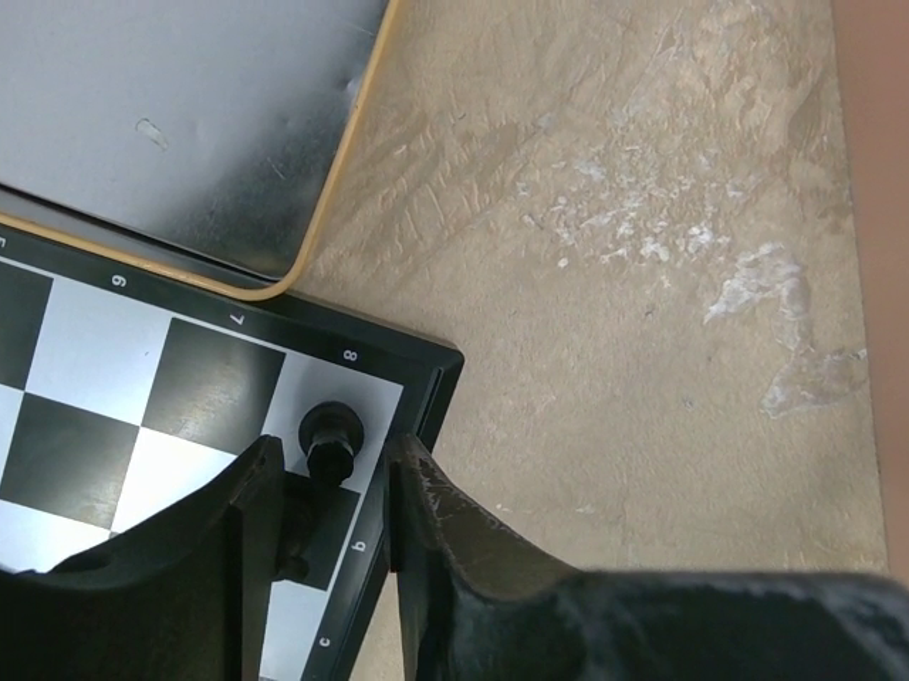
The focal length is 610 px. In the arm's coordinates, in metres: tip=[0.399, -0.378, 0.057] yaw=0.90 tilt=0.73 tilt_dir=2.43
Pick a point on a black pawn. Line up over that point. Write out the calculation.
Black pawn: pixel (328, 432)
Where the gripper would land: (342, 437)
Offset right in the image ≈ -0.004 m
Offset up in the image ≈ 0.000 m
Image right, in the arm's axes = (cos(yaw), sin(yaw)) = (cos(0.90), sin(0.90)) = (0.622, 0.783)
Image up, in the arm's axes = (-sin(yaw), cos(yaw)) = (-0.783, 0.622)
Move = offset right × image right + offset up × image up = -0.004 × (0.622, 0.783) + 0.000 × (-0.783, 0.622) = (-0.002, -0.003) m
Target = tip + move = (0.399, -0.378) + (-0.002, -0.003) = (0.397, -0.381) m
Length of the move = √((-0.002)² + (-0.003)²) = 0.004 m
Lined up to begin with (within 0.02 m)? 0.004 < 0.02, so yes
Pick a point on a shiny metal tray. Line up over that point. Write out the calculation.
Shiny metal tray: pixel (149, 112)
Where the gripper would land: (342, 437)
Offset right in the image ≈ -0.052 m
Offset up in the image ≈ 0.085 m
Image right, in the arm's axes = (cos(yaw), sin(yaw)) = (cos(0.90), sin(0.90)) = (0.622, 0.783)
Image up, in the arm's axes = (-sin(yaw), cos(yaw)) = (-0.783, 0.622)
Move = offset right × image right + offset up × image up = -0.052 × (0.622, 0.783) + 0.085 × (-0.783, 0.622) = (-0.099, 0.012) m
Target = tip + move = (0.399, -0.378) + (-0.099, 0.012) = (0.300, -0.366) m
Length of the move = √((-0.099)² + 0.012²) = 0.100 m
Lined up to begin with (within 0.02 m)? 0.100 ≥ 0.02, so no
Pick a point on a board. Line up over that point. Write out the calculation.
Board: pixel (16, 389)
Where the gripper would land: (342, 437)
Offset right in the image ≈ -0.087 m
Offset up in the image ≈ 0.011 m
Image right, in the arm's axes = (cos(yaw), sin(yaw)) = (cos(0.90), sin(0.90)) = (0.622, 0.783)
Image up, in the arm's axes = (-sin(yaw), cos(yaw)) = (-0.783, 0.622)
Move = offset right × image right + offset up × image up = -0.087 × (0.622, 0.783) + 0.011 × (-0.783, 0.622) = (-0.063, -0.061) m
Target = tip + move = (0.399, -0.378) + (-0.063, -0.061) = (0.336, -0.439) m
Length of the move = √((-0.063)² + (-0.061)²) = 0.088 m
Lined up to begin with (within 0.02 m)? 0.088 ≥ 0.02, so no
